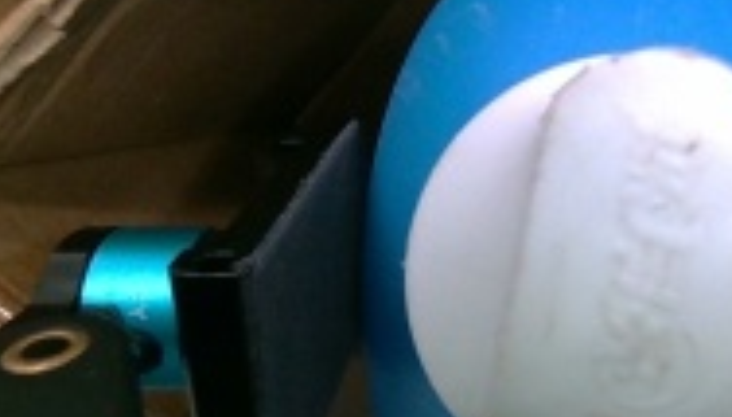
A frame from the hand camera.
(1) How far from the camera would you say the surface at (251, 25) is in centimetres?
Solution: around 15.7 cm
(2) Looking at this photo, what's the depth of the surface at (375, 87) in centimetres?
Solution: around 24.6 cm
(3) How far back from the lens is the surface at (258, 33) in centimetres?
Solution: around 16.5 cm
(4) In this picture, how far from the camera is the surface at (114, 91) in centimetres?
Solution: around 13.1 cm
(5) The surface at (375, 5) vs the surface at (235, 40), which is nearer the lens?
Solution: the surface at (235, 40)
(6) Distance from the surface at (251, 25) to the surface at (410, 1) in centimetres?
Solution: around 9.3 cm
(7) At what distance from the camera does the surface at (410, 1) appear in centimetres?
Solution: around 23.9 cm
